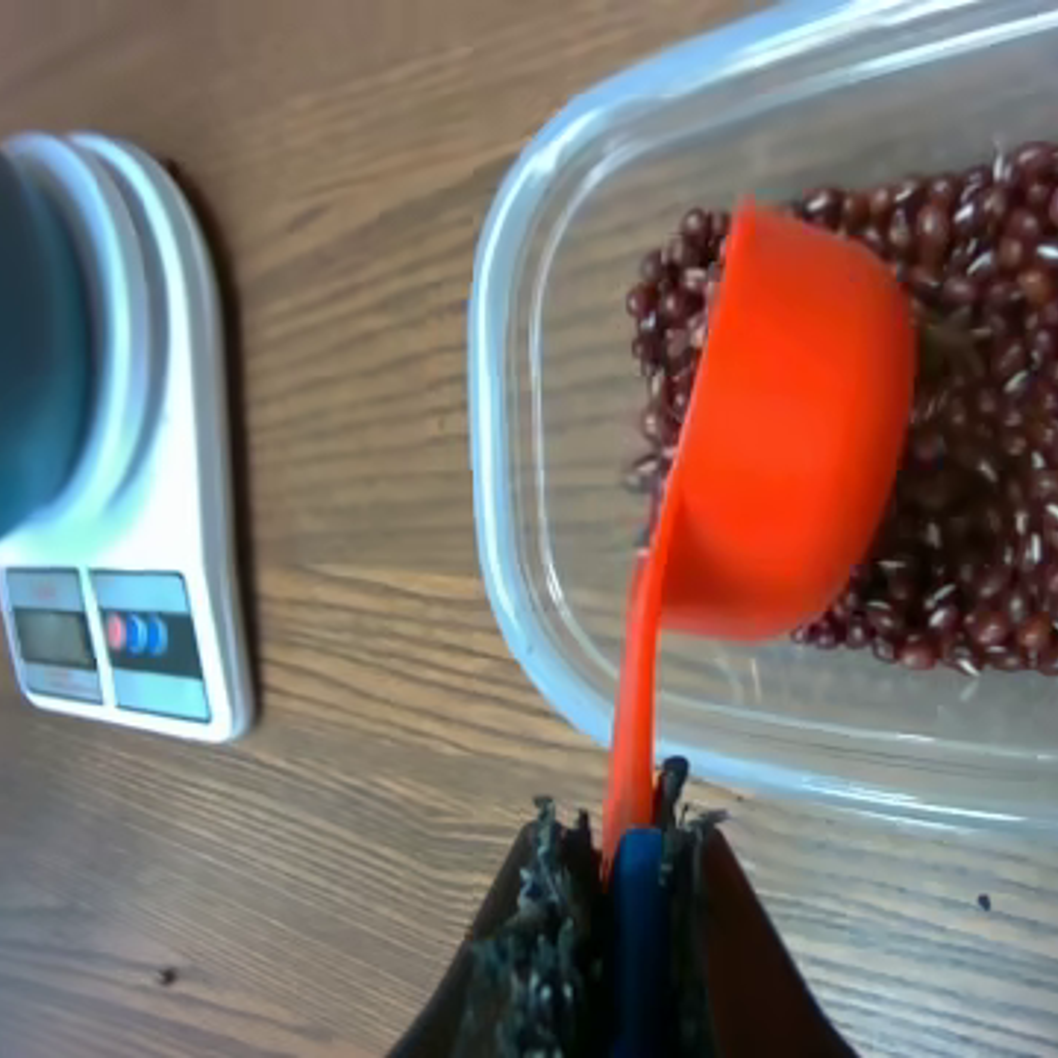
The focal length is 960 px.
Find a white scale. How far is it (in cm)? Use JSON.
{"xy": [116, 568], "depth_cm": 34.9}
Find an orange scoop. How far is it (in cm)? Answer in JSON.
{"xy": [789, 456], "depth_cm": 13.5}
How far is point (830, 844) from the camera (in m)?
0.221
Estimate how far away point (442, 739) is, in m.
0.290
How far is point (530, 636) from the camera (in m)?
0.171
